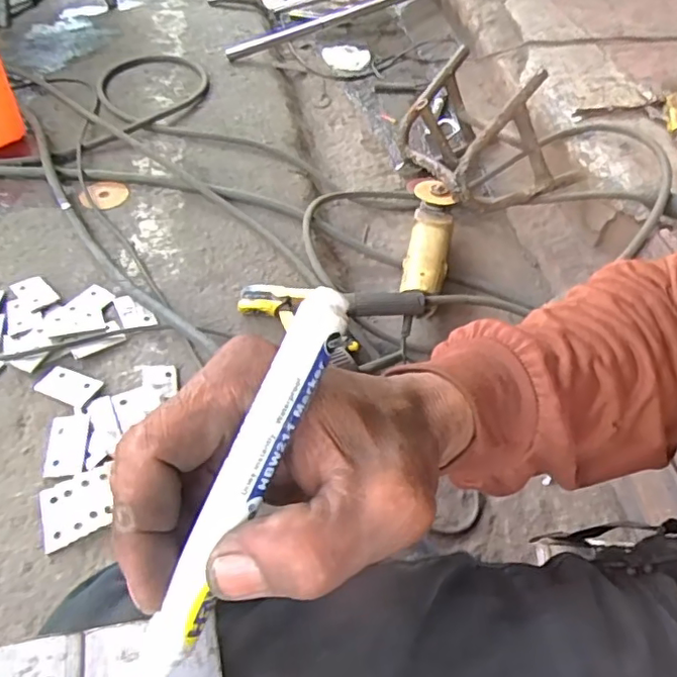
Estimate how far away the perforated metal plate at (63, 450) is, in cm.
62.5
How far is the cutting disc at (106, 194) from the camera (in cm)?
93.1
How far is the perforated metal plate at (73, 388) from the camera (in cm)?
67.3
